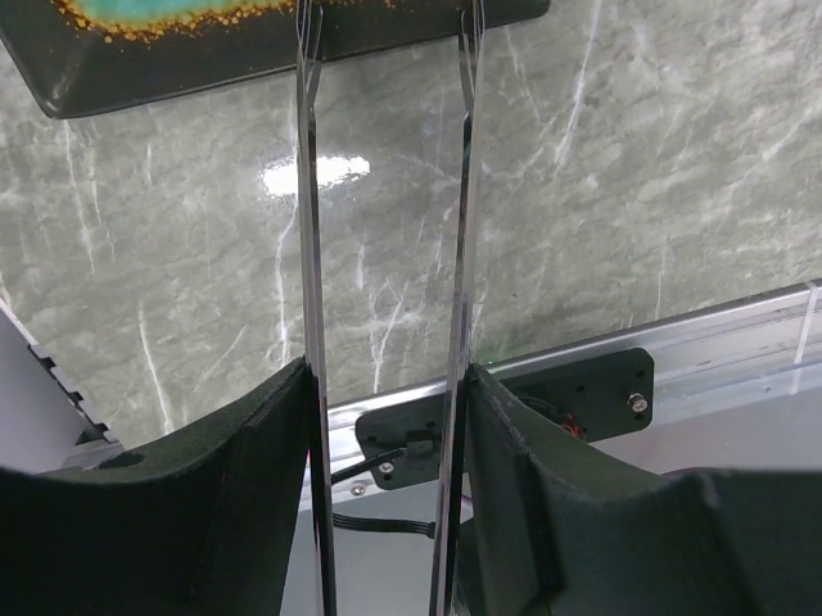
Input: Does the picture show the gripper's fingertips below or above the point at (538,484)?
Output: above
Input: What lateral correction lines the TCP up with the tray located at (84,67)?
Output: left 12.3 cm
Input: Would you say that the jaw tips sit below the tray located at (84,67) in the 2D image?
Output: yes
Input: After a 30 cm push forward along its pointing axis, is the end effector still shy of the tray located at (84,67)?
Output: no
